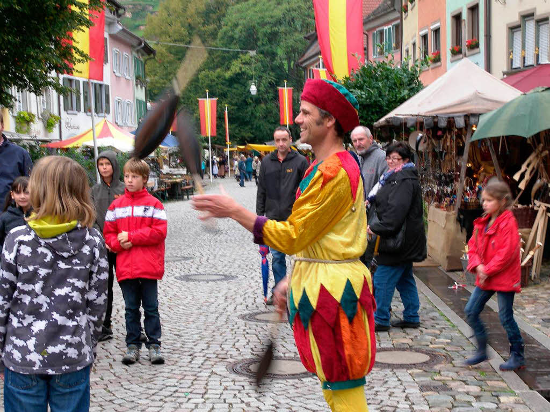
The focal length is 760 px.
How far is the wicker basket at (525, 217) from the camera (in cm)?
1030.5
